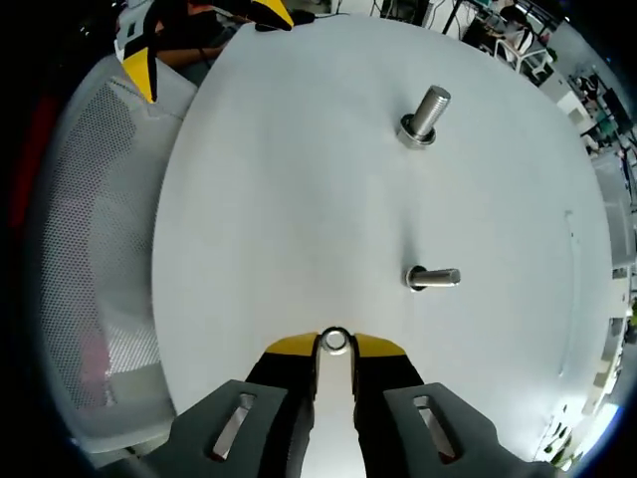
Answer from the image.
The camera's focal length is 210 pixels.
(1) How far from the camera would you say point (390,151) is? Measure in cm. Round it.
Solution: Approx. 17 cm
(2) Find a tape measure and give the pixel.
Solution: Can't see any tape measure
